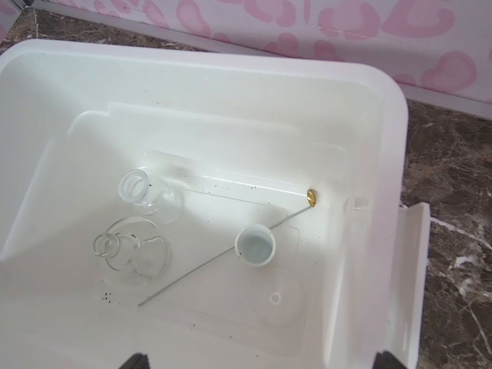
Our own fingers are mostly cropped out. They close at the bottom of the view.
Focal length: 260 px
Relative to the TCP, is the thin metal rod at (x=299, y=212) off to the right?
Yes.
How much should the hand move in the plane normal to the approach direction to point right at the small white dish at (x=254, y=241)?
Left 0.1 cm, then down 6.9 cm.
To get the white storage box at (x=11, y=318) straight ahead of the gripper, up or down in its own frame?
Down.
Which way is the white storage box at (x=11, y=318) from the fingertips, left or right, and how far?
Left 20.6 cm.
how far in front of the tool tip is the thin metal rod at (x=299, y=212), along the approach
About 23.1 cm.
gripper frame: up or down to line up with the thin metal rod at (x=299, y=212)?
Down.
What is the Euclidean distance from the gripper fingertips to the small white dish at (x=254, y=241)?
About 20.3 cm.
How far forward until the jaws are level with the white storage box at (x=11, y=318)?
About 10.2 cm.
